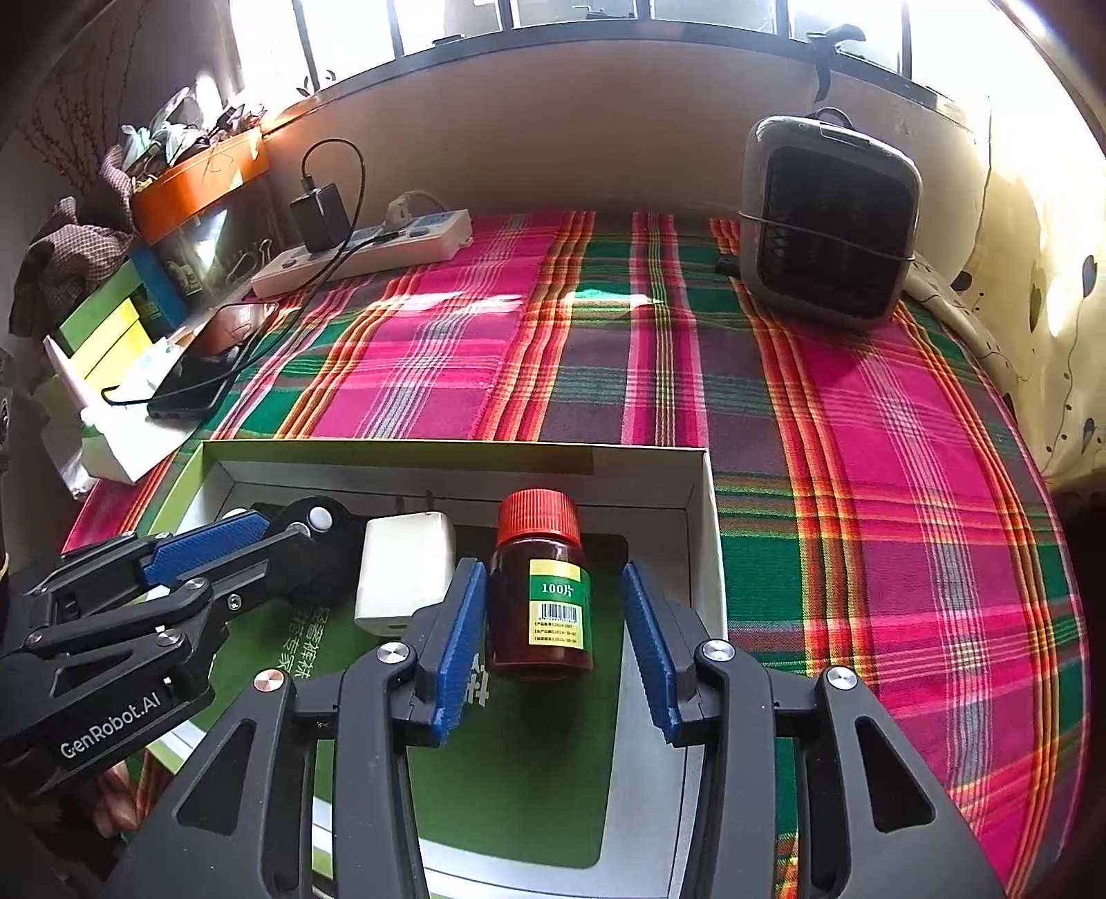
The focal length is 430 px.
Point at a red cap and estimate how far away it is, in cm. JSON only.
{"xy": [527, 513], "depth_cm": 12.7}
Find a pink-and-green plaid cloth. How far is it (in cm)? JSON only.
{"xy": [892, 541], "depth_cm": 13.4}
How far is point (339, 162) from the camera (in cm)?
39.8
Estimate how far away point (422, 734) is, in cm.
6.4
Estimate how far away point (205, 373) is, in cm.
25.1
